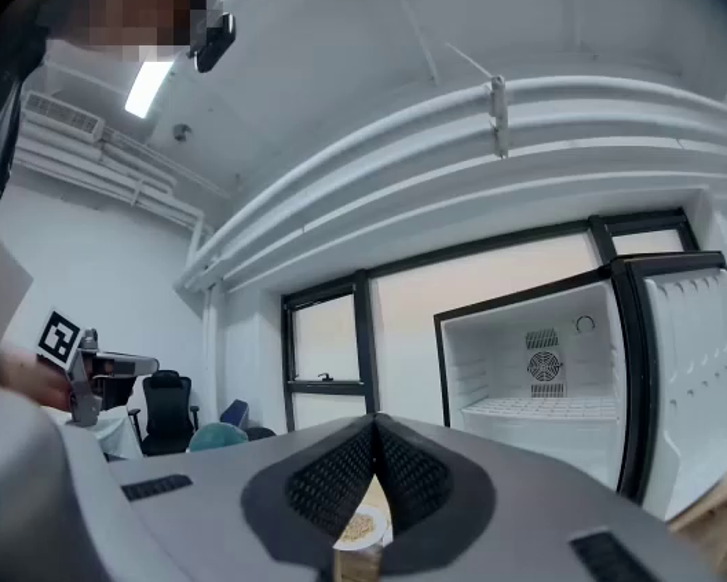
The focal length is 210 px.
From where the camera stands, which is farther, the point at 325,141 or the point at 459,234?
the point at 325,141

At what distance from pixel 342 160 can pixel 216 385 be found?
218.8cm

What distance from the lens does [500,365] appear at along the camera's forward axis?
51.9 cm

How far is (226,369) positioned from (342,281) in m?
1.53

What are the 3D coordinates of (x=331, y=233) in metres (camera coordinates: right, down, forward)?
(-0.229, -0.408, 1.450)

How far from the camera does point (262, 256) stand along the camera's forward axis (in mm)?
1620

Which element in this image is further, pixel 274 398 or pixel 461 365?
pixel 274 398

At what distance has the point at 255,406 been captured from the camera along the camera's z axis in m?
1.51

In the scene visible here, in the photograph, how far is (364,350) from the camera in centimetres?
141.3

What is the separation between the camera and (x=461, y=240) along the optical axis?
1.23 m

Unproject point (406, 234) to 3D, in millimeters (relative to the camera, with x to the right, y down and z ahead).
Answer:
(250, -333, 1189)

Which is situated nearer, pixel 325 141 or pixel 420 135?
pixel 420 135

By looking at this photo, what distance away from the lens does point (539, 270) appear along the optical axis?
101.0 centimetres

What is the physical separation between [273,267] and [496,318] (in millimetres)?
1776

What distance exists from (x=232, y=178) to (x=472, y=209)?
2438 millimetres

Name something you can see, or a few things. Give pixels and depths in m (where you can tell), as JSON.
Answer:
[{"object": "grain plate", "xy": [362, 524]}, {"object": "fridge", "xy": [559, 384], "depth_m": 0.363}]

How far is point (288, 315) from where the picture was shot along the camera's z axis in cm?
191.8

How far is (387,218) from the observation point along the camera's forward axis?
1326mm
